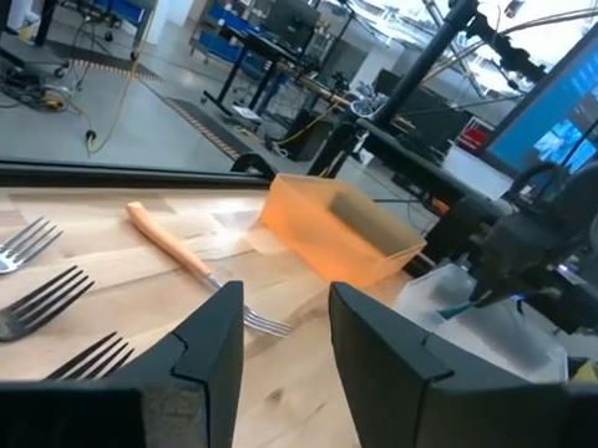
Query: How far does the hand have to reach forward to get level with the orange-handled fork seen at (181, 249)?
Result: approximately 26.2 cm
Query: In image terms, is the orange-handled fork seen at (181, 249) left of the end effector? (yes/no)
Result: yes
